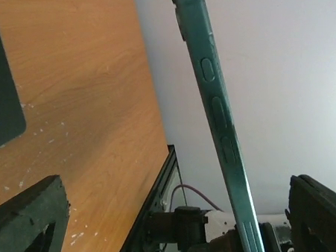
For the arm to point straight at the case near (209, 79), its up/down shift in the gripper's own frame is 3.8 cm up.
Depth-wise, along the approach, the case near (209, 79) lies in front of the fingers by 0.6 cm.
The lateral move that lines the hand up with the case near (209, 79) is 0.9 cm right.
